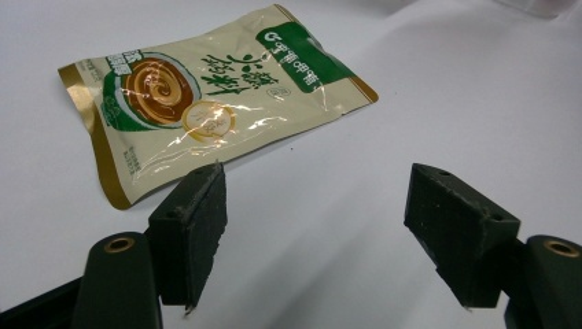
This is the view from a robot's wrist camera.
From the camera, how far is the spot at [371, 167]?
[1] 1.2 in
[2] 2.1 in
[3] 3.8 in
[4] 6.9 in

4

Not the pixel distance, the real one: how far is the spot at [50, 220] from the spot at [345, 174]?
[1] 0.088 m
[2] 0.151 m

2

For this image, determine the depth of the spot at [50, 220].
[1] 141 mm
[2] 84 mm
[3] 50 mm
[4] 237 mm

1

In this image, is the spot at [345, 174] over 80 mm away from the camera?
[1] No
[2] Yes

2

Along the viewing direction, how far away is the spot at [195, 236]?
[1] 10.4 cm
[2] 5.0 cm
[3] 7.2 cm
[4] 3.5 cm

3

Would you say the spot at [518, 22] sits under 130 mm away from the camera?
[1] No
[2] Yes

1

